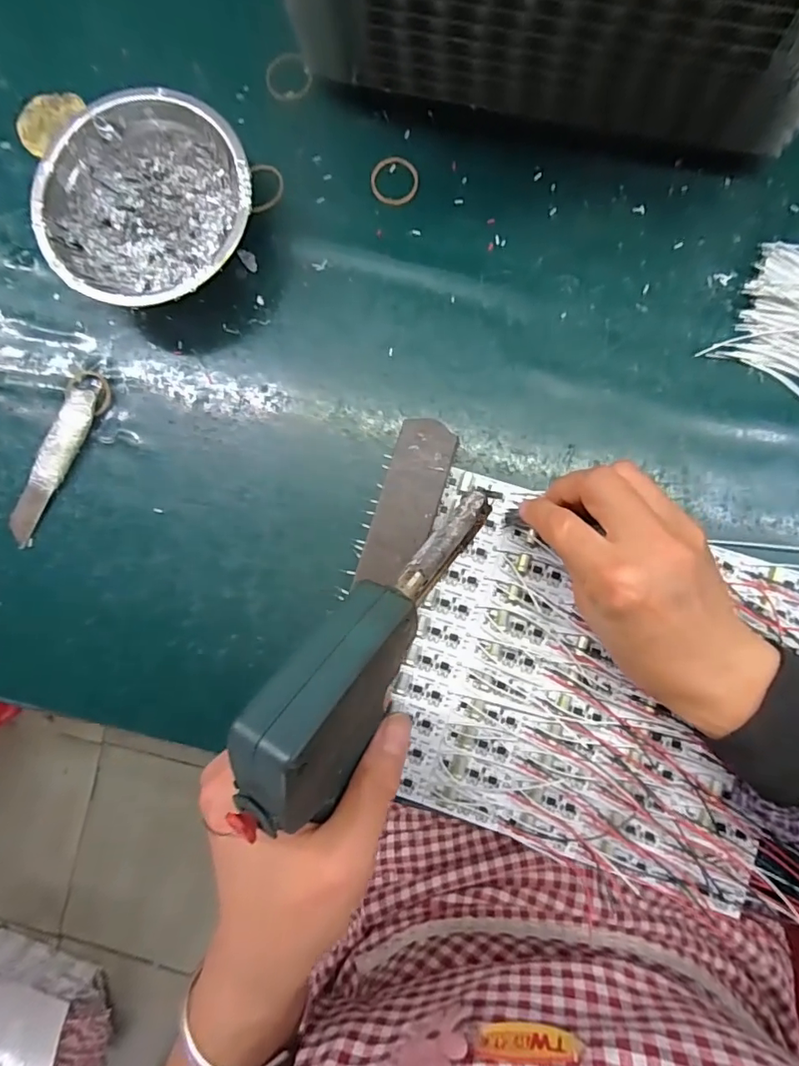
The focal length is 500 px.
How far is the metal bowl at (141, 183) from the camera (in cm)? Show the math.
Opposite edges: (29, 200), (251, 200)
Physical size across the view ≈ 13.5 cm
Apparent size = 251 − 29 = 222 px
Distance = focal length × physical size ÷ apparent size = 500 × 13.5 ÷ 222 = 30.4 cm
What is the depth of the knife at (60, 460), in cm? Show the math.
Opposite edges: (100, 374), (18, 547)
Physical size across the view ≈ 12.1 cm
Apparent size = √((100 − 18)² + (547 − 374)²) = 191 px
Distance = focal length × physical size ÷ apparent size = 500 × 12.1 ÷ 191 = 31.7 cm
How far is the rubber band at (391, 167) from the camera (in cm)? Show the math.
Opposite edges: (394, 155), (394, 207)
Physical size across the view ≈ 3.2 cm
Apparent size = 207 − 155 = 52 px
Distance = focal length × physical size ÷ apparent size = 500 × 3.2 ÷ 52 = 30.8 cm
